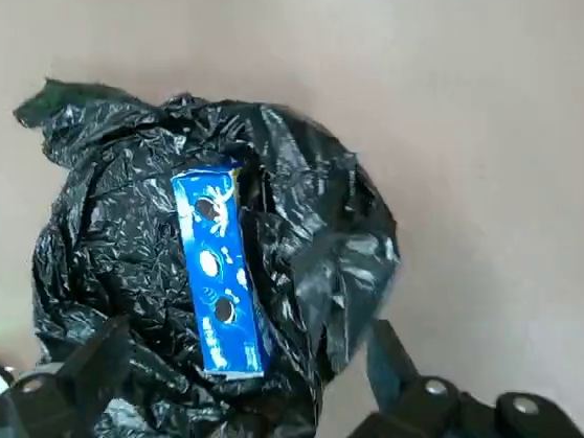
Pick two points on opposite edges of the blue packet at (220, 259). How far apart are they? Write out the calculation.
Physical size ≈ 18.3 cm
Edges: (205, 166), (241, 378)
Size in the image = √((241 - 205)² + (378 - 166)²) = 215 px
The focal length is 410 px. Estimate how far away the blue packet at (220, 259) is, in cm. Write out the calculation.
Distance from the camera = focal length × physical size / size in the image = 410 × 18.3 / 215 = 34.9 cm
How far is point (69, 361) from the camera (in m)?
0.110
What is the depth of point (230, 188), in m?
0.312
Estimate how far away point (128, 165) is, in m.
0.399
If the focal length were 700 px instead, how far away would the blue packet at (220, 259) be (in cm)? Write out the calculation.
Distance from the camera = focal length × physical size / size in the image = 700 × 18.3 / 215 = 59.6 cm
